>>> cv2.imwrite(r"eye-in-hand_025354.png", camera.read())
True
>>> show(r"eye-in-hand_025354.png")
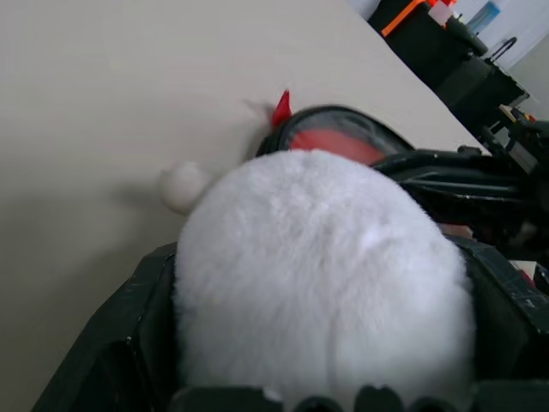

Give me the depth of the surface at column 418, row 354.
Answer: 65 millimetres
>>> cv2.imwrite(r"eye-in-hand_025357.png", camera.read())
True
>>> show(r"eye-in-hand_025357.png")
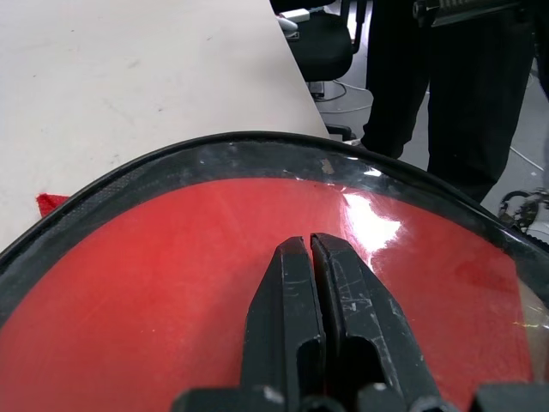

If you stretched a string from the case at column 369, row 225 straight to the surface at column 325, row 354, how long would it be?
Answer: 69 millimetres
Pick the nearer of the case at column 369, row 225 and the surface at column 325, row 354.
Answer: the surface at column 325, row 354
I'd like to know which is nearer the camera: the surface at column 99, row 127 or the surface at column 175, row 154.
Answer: the surface at column 175, row 154
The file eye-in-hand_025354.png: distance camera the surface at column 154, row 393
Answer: 64 millimetres
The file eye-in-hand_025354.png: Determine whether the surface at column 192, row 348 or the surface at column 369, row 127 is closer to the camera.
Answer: the surface at column 192, row 348
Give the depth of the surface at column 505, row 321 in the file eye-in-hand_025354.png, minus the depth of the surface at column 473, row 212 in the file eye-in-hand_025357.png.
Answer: -63 millimetres
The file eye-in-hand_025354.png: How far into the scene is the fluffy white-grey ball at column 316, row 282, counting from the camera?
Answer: 66 millimetres
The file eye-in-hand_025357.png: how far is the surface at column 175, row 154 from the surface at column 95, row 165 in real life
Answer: 65 millimetres
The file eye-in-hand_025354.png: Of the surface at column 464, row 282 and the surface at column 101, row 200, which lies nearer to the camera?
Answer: the surface at column 464, row 282
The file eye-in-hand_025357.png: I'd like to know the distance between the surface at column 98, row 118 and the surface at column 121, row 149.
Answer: 36 millimetres
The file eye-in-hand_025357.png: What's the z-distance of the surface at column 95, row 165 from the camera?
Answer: 172 millimetres
